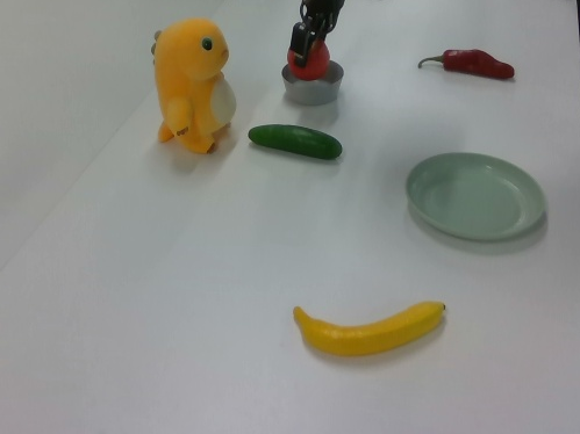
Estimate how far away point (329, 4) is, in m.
1.19
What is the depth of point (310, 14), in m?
1.22
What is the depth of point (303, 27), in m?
1.21
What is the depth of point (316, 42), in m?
1.34
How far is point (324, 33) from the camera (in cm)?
131.2
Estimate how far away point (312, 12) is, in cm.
121.2
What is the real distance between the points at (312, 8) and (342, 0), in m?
0.05
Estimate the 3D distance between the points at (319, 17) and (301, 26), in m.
0.04
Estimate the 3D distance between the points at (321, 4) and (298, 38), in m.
0.07
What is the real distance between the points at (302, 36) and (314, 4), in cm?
5.8
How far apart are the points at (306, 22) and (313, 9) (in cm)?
2.4
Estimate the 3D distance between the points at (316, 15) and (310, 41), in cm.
5.3
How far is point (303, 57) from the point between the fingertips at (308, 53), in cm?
4.4
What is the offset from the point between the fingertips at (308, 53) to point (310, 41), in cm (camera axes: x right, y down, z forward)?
-0.5, -1.2, -7.1
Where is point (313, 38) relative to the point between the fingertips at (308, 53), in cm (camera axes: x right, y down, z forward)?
-0.2, -1.6, -7.3
